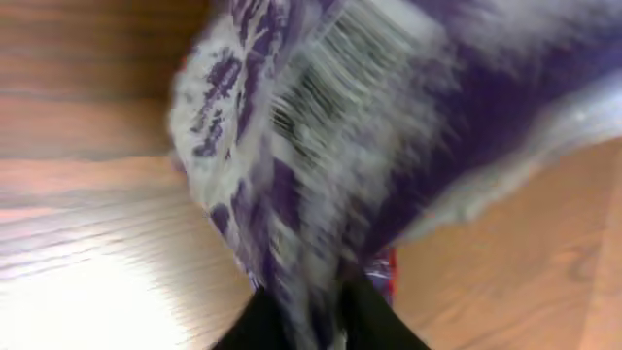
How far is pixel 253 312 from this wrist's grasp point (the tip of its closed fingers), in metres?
0.03

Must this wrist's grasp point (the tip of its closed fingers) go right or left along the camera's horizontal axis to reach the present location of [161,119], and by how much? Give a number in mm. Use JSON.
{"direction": "left", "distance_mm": 70}

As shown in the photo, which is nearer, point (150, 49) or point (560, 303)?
point (150, 49)

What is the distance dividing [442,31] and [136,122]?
13.3 cm

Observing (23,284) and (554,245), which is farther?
(554,245)

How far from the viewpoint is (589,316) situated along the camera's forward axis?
48.6 centimetres

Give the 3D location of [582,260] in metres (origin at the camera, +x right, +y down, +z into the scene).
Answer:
(0.383, 0.121, 0.436)

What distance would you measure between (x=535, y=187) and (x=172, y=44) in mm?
369

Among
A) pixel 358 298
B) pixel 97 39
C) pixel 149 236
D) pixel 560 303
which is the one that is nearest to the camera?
pixel 358 298

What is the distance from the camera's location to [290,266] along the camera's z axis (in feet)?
0.24

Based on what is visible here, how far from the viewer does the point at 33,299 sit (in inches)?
5.44

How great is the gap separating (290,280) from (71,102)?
12.6 cm

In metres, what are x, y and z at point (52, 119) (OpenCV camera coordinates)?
(-0.107, -0.023, 0.131)

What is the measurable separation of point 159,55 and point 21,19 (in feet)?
0.16

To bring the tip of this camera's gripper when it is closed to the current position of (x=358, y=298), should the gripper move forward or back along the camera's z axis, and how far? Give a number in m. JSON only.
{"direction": "back", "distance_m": 0.024}

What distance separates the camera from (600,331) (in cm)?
52.0

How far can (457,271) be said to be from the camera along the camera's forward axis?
0.29 metres

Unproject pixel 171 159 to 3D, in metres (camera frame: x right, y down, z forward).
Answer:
(-0.068, -0.007, 0.156)

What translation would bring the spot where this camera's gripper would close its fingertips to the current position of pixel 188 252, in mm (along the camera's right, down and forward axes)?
(-64, 7, 73)

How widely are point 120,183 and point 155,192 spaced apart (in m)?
0.02

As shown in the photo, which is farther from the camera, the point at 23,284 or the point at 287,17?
the point at 23,284

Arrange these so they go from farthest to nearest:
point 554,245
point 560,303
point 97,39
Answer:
point 560,303
point 554,245
point 97,39

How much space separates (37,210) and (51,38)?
0.235 ft

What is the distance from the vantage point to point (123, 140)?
0.14m

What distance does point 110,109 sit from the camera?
0.14m

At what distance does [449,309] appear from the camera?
0.974 ft

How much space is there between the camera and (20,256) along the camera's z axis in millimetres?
133
